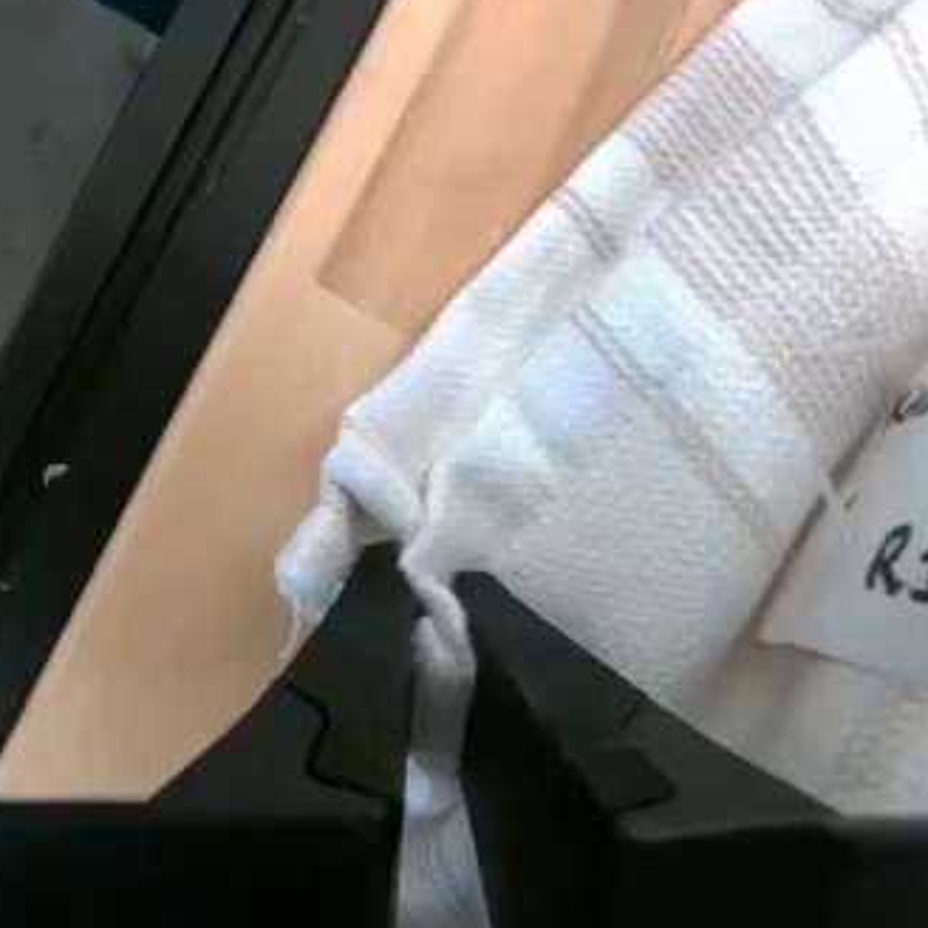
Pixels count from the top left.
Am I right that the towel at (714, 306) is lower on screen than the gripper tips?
No.
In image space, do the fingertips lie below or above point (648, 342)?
Below.
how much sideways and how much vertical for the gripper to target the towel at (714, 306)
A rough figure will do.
Right: 3 cm, up: 3 cm.
